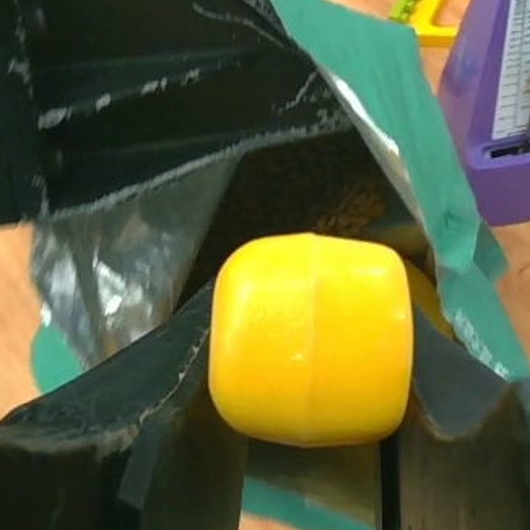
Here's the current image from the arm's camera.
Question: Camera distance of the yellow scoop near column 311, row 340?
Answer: I'd say 7.8 cm.

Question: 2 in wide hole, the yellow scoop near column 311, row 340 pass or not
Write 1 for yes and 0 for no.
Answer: 1

